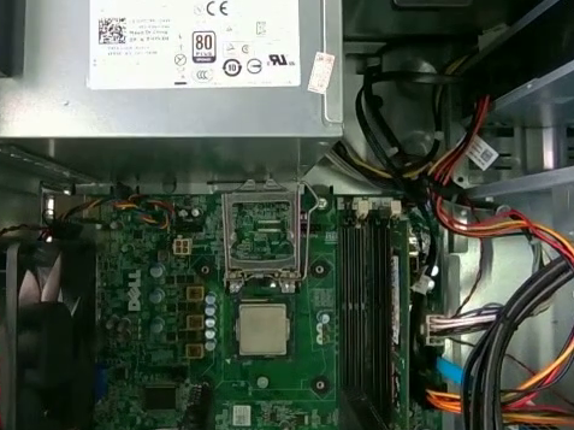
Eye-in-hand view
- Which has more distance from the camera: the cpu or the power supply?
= cpu
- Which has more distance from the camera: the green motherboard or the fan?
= green motherboard
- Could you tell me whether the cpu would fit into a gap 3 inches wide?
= yes
